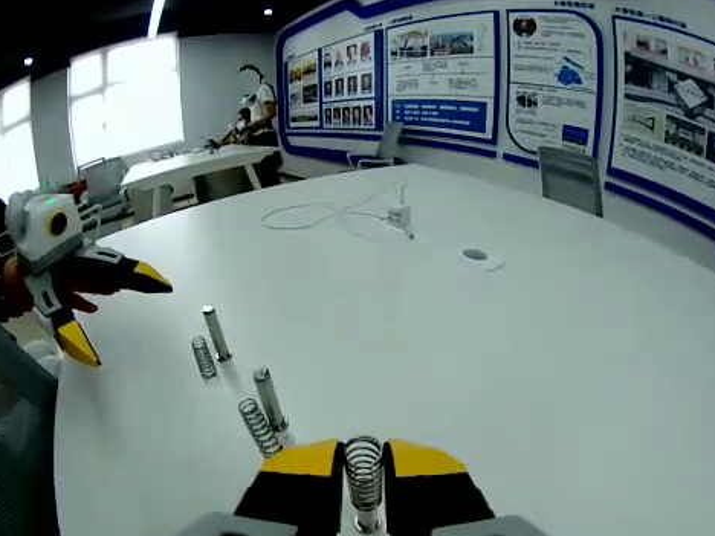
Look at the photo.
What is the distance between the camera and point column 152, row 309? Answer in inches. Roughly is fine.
14 in
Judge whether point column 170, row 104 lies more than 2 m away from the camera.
yes
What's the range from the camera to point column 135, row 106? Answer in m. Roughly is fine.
3.11 m
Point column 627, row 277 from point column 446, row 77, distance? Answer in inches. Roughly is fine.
91 in
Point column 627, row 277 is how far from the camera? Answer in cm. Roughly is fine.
42 cm
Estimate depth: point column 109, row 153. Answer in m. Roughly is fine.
3.12 m
